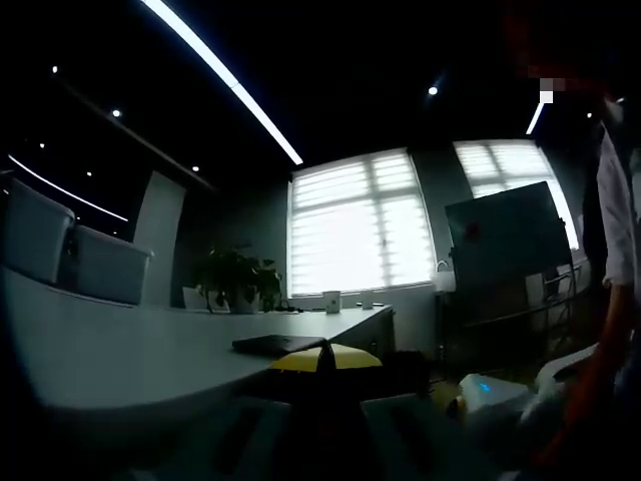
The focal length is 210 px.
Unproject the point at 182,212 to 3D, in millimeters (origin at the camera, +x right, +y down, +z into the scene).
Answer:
(-2442, -534, 2952)

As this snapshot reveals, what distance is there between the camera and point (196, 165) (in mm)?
2692

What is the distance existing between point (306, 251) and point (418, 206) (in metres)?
1.448

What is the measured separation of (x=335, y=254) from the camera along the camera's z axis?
247.8 centimetres

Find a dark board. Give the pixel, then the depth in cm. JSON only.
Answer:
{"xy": [506, 241], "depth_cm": 101.4}

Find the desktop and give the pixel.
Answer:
(150, 346)

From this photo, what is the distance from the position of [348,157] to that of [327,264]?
4.801 ft

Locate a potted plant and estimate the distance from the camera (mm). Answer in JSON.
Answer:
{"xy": [238, 281], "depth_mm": 865}

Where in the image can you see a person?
(616, 230)

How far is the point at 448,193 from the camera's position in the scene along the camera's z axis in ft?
6.869

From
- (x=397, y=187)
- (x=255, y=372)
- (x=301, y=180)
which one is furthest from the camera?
(x=301, y=180)

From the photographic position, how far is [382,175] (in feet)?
8.300

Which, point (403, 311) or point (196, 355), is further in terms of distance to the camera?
point (403, 311)

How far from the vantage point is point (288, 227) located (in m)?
2.722

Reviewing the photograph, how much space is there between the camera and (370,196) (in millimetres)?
2508

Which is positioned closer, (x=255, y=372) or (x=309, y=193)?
(x=255, y=372)

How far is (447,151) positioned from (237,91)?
2.506 m

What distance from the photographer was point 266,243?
2734mm

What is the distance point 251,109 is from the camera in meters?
1.690

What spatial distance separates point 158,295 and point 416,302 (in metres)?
3.133

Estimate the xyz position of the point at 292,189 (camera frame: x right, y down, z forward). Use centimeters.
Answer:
(-48.8, -78.9, 296.5)

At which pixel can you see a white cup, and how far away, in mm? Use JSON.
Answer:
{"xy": [332, 301], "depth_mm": 823}
